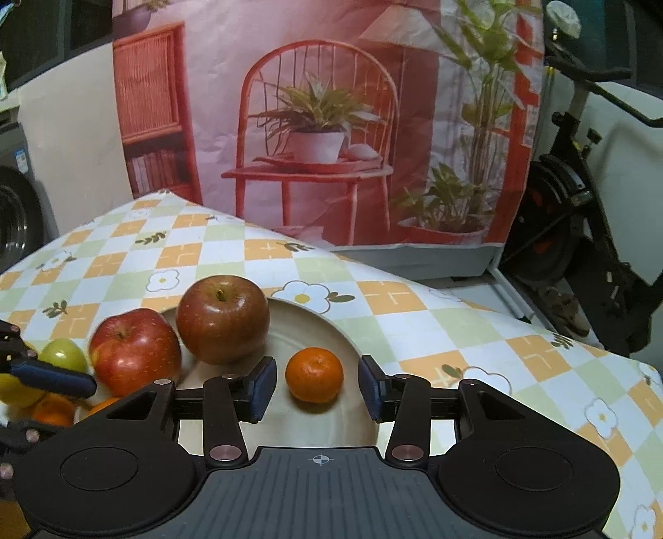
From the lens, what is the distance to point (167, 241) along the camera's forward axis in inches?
14.93

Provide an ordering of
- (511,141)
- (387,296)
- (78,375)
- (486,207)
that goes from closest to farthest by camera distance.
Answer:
(78,375) < (387,296) < (511,141) < (486,207)

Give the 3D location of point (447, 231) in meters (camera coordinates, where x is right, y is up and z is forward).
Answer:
(0.422, 0.189, 0.931)

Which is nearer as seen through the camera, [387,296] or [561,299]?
[387,296]

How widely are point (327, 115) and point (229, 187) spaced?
31.6 centimetres

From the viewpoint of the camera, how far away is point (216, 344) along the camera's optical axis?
18.4 centimetres

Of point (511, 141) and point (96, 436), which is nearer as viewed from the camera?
point (96, 436)

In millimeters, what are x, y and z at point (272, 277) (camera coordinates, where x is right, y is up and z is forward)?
(-45, 12, 313)

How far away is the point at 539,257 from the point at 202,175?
1.12 metres

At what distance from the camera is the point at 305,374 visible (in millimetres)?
181

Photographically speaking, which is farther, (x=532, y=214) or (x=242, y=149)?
(x=532, y=214)

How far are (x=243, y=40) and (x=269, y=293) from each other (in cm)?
65.0

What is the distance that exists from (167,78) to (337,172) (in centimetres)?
51.3

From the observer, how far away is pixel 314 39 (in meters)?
0.56

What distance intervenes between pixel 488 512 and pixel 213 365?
0.20m

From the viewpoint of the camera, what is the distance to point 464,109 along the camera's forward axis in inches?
27.27

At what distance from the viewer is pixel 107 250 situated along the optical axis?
1.195 ft

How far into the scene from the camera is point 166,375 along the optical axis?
0.17 meters

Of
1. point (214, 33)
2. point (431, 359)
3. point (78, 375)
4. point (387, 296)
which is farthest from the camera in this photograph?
point (214, 33)

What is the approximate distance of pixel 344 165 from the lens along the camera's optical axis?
2.524ft

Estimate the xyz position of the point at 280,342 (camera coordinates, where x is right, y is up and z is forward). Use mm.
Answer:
(-27, -39, 225)

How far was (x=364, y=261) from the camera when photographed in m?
0.97

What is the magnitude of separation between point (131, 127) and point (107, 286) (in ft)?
1.87
